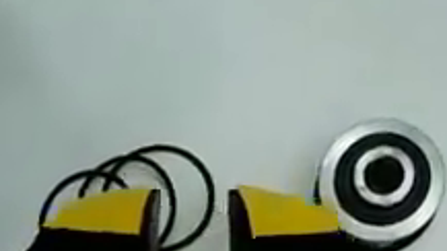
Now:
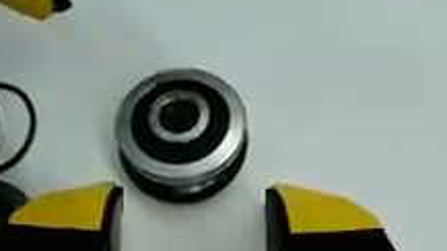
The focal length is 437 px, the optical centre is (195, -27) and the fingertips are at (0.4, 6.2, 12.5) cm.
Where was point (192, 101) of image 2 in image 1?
[396, 159]
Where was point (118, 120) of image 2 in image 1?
[318, 174]
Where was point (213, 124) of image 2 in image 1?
[417, 184]
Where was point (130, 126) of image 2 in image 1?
[333, 184]
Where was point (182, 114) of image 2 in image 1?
[388, 175]
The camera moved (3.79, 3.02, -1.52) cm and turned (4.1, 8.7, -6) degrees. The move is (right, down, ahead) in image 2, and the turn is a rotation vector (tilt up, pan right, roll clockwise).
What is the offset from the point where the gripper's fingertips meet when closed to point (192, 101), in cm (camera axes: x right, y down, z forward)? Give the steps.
In image 1: (396, 159)
Lens distortion: too large to triangulate
Depth by eye: about 13.6 cm
Right of the camera = (x - centre x) * depth / focal length = (192 - 195) * 13.6 / 437 = -0.1 cm
Down from the camera = (y - centre y) * depth / focal length = (101 - (-27)) * 13.6 / 437 = 4.0 cm
From the fingertips = (right, down, depth) - fingertips = (-0.1, 4.0, 13.6) - (0.4, 6.2, 12.5) = (-0.5, -2.2, 1.1) cm
Between the fingers? no
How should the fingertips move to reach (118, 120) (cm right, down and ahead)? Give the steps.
In image 1: (318, 174)
Lens distortion: too large to triangulate
Depth by eye: about 13.5 cm
Right of the camera: about -2.5 cm
Down from the camera: about 4.8 cm
From the fingertips = (right, down, depth) - fingertips = (-2.5, 4.8, 13.5) - (0.4, 6.2, 12.5) = (-2.9, -1.4, 1.0) cm
Between the fingers? maybe
